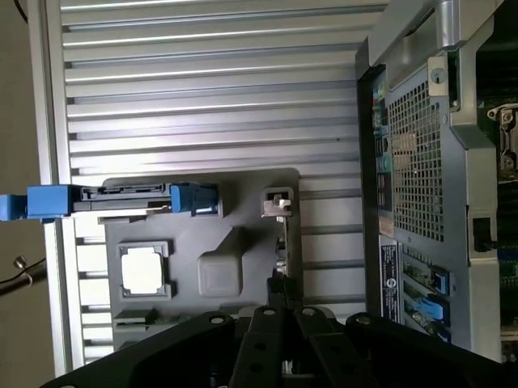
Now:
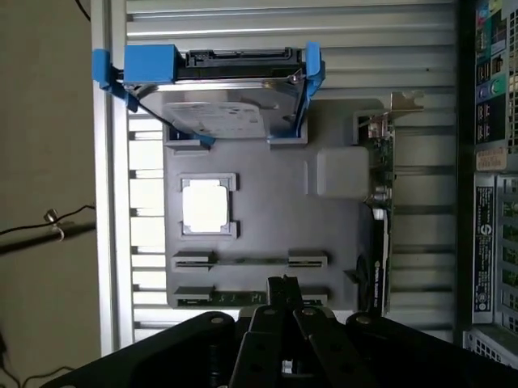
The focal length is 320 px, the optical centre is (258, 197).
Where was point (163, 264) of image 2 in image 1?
[109, 321]
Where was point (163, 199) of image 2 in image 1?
[107, 263]
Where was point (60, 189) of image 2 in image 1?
hidden
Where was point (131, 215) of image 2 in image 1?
[80, 278]
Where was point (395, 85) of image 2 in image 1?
[309, 153]
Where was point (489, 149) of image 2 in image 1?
[385, 216]
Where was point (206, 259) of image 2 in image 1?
[144, 319]
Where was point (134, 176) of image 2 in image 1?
[81, 243]
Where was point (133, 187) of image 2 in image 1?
[80, 252]
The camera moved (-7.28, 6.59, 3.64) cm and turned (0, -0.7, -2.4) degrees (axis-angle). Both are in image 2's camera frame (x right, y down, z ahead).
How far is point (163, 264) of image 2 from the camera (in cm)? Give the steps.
Same point in image 1: (109, 321)
Lens distortion: small
Corrected for the turn = (109, 321) rotated by (0, 0.7, 2.4) degrees = (109, 314)
Disparity in x = 109 - 163 = -54 px
Pixels from centre = 109 - 258 = -149 px
Depth = (focal length * move right - pixels from centre * move ahead) / disparity = (320 * (-7.28) - (-149) * 3.64) / (-54) = (-2329.6 - (-542.36)) / (-54) = -1787.24 / (-54) = 33.1 cm
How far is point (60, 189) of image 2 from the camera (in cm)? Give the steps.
Same point in image 1: hidden, so can't triangulate
Estimated depth: about 114.7 cm
